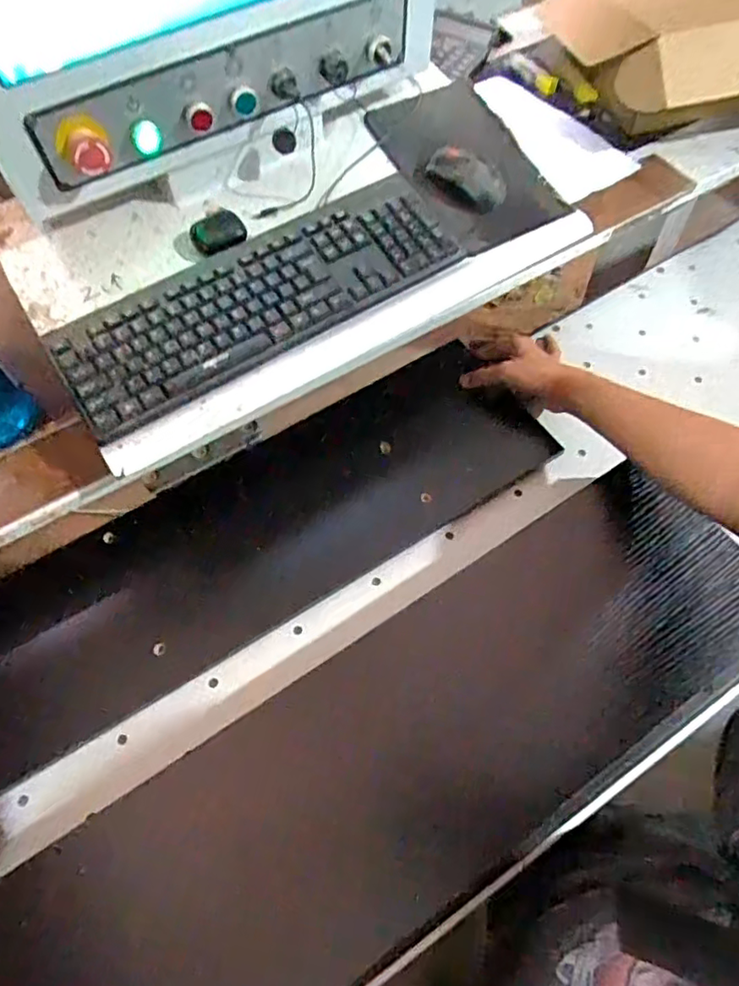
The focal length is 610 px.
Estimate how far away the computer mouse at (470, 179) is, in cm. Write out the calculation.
Endpoints: (433, 154), (502, 202)
True size ~ 9.9 cm
Apparent size = sqrt((502 - 433)**2 + (202 - 154)**2) = 84 px
Distance = focal length * true size / apparent size = 610 * 9.9 / 84 = 71.9 cm
